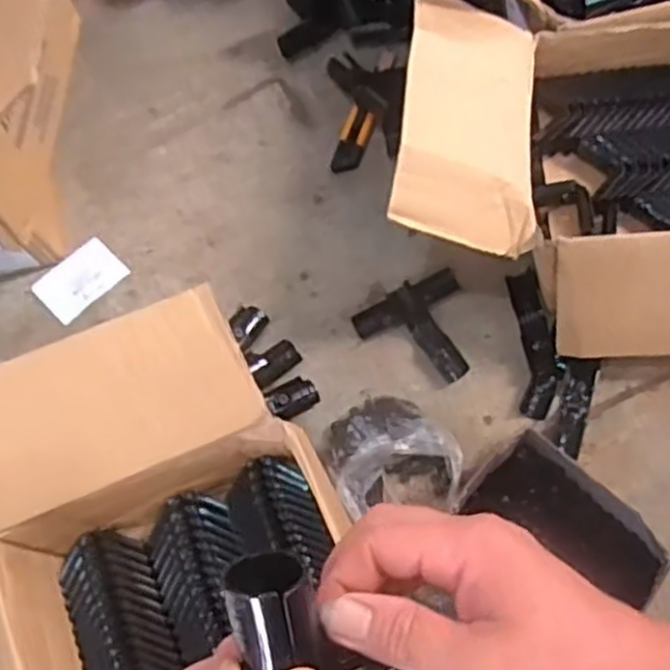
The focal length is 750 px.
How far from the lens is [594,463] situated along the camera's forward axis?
2.484 feet

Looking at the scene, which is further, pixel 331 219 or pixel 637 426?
pixel 331 219

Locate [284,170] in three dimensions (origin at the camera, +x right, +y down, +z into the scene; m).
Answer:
(-0.055, -0.197, 0.992)

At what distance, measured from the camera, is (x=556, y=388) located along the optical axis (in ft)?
2.618

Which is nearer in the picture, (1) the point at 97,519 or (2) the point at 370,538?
(2) the point at 370,538

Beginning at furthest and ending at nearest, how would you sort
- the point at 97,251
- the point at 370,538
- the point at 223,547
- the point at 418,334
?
the point at 97,251 → the point at 418,334 → the point at 223,547 → the point at 370,538

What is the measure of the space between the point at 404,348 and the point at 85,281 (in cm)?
39.2

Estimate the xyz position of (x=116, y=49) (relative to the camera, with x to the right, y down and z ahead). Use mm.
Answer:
(-280, -372, 1138)

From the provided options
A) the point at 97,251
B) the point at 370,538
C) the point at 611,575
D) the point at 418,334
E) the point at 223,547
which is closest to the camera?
the point at 370,538

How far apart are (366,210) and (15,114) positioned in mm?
364

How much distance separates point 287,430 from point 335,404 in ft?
0.477

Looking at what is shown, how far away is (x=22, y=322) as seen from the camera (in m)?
0.979

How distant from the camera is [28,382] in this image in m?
0.727

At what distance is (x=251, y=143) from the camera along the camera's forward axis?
1.019 metres

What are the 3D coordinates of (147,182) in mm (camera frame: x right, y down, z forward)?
(-224, -181, 1025)

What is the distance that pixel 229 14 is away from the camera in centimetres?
112.6

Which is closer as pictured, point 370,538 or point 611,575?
point 370,538

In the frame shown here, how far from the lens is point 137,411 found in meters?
0.718

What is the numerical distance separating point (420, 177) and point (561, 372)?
0.258 meters

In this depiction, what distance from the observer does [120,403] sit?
2.368 feet

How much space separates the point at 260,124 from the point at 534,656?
2.886 ft

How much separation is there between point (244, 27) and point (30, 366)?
598 mm

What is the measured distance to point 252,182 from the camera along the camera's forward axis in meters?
0.993
